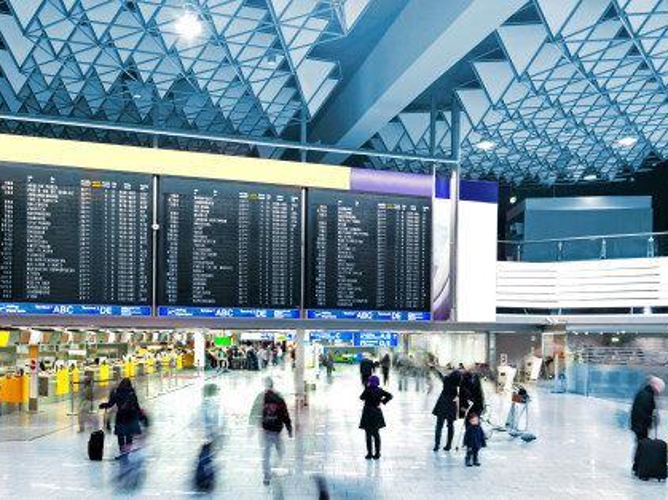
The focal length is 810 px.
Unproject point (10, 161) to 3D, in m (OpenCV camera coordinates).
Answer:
(-5.31, -1.45, 13.00)

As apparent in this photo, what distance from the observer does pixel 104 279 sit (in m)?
13.5

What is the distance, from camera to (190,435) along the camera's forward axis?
16.9 meters

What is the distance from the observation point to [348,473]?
41.2 feet

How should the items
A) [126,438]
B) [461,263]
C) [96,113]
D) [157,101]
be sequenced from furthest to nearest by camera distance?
[96,113] > [157,101] > [461,263] > [126,438]

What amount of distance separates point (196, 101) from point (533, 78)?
10450mm

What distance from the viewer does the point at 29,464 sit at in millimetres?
12683

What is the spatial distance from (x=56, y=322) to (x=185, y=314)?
2.17 meters

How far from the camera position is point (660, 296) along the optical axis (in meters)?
25.5

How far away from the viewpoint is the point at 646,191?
3972 centimetres

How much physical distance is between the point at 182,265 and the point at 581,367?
22.8m

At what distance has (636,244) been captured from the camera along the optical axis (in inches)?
1035

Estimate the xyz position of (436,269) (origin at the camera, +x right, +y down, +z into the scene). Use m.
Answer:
(2.00, 0.39, 16.11)

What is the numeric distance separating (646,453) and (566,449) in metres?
3.63

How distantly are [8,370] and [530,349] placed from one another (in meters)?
25.7

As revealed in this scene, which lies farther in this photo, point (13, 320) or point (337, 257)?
point (337, 257)

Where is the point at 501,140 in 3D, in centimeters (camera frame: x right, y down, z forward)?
(634, -415, 3127)

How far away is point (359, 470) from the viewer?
1286 cm

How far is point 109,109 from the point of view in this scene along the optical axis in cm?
2848

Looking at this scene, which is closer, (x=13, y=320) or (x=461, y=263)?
(x=13, y=320)

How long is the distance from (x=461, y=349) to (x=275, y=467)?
1997 centimetres

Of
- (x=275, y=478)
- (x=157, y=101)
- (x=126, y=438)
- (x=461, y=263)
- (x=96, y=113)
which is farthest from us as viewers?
(x=96, y=113)

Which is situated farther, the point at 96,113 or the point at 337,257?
the point at 96,113
